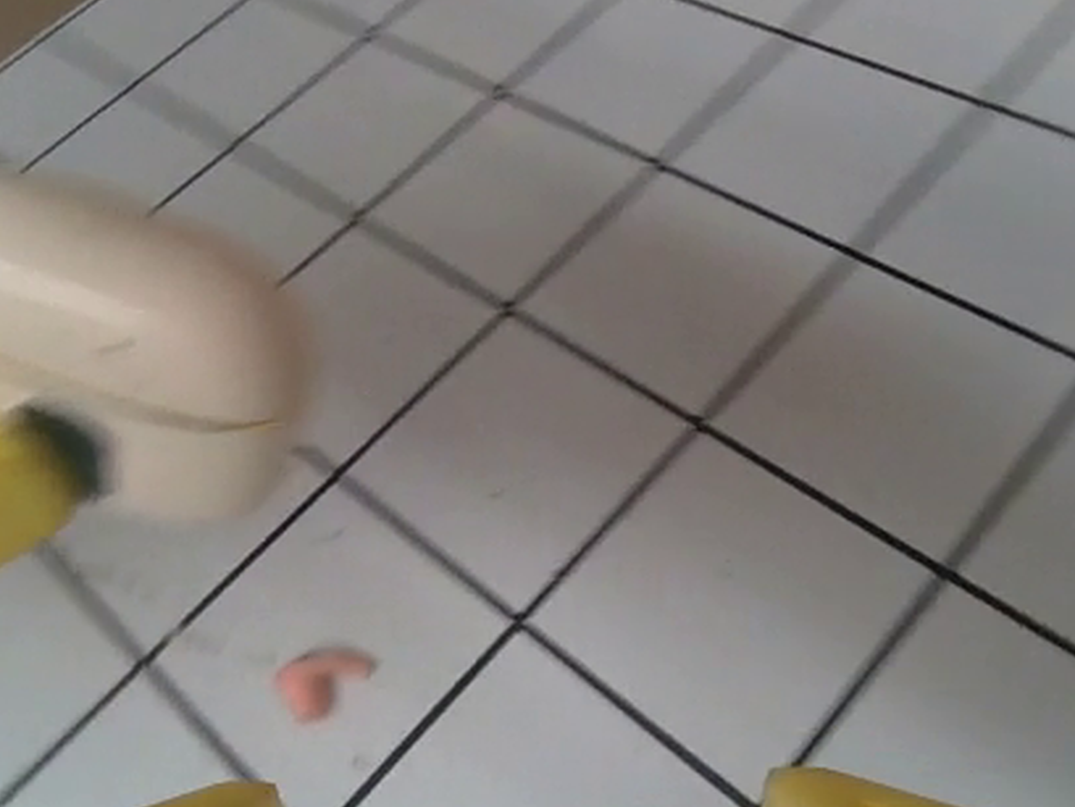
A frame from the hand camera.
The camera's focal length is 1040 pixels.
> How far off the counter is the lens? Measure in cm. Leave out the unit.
32.8
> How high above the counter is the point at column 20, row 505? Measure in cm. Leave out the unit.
22.9
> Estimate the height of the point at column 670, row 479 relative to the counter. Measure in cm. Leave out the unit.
0.0
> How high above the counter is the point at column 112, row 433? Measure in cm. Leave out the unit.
23.7
